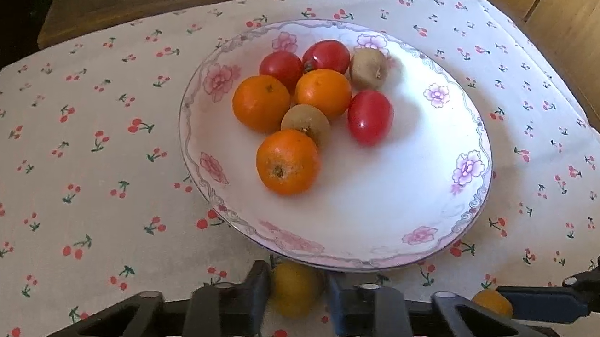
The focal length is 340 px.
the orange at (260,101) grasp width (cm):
3.2
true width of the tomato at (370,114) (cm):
2.8
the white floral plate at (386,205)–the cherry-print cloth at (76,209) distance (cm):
18.3
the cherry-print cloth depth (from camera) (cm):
17.2
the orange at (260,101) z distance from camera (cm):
18.6
